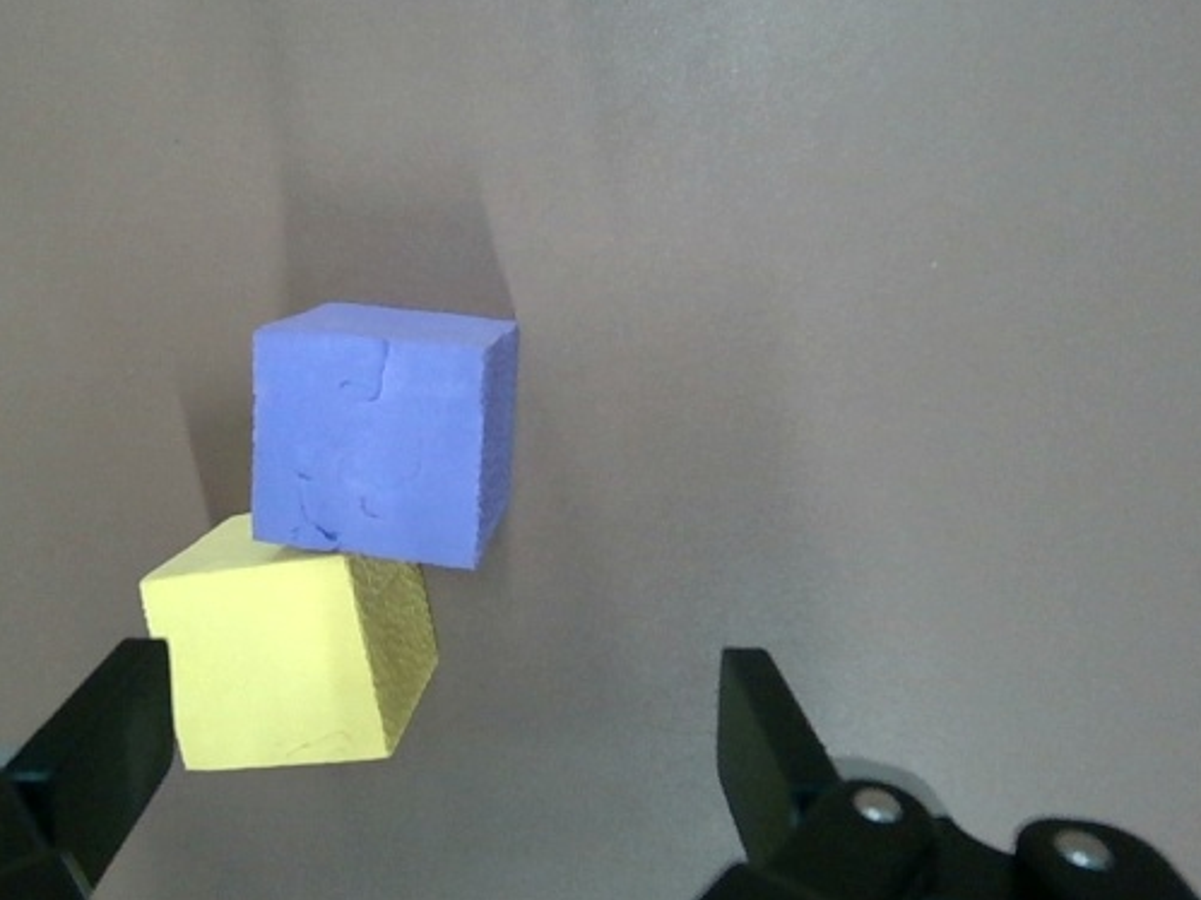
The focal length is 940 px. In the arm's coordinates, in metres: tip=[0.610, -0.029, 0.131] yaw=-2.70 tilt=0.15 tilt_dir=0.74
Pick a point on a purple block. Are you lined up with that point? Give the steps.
Purple block: pixel (381, 436)
Where the gripper would land: (534, 479)
Error right in the picture ≈ -0.034 m
Error up in the picture ≈ 0.027 m
Picture right, in the arm's axes = (cos(yaw), sin(yaw)) = (cos(-2.70), sin(-2.70)) = (-0.904, -0.427)
Picture up, in the arm's axes = (-sin(yaw), cos(yaw)) = (0.427, -0.904)
Move = error right × picture right + error up × picture up = -0.034 × (-0.904, -0.427) + 0.027 × (0.427, -0.904) = (0.042, -0.010) m
Target = tip + move = (0.610, -0.029) + (0.042, -0.010) = (0.652, -0.039) m
Length of the move = √(0.042² + (-0.010)²) = 0.043 m
Lined up (within 0.02 m)? 0.043 ≥ 0.02, so no
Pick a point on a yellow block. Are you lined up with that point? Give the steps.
Yellow block: pixel (290, 670)
Where the gripper would land: (534, 479)
Error right in the picture ≈ -0.063 m
Error up in the picture ≈ -0.039 m
Picture right, in the arm's axes = (cos(yaw), sin(yaw)) = (cos(-2.70), sin(-2.70)) = (-0.904, -0.427)
Picture up, in the arm's axes = (-sin(yaw), cos(yaw)) = (0.427, -0.904)
Move = error right × picture right + error up × picture up = -0.063 × (-0.904, -0.427) + (-0.039) × (0.427, -0.904) = (0.040, 0.062) m
Target = tip + move = (0.610, -0.029) + (0.040, 0.062) = (0.650, 0.033) m
Length of the move = √(0.040² + 0.062²) = 0.074 m
Lined up (within 0.02 m)? 0.074 ≥ 0.02, so no
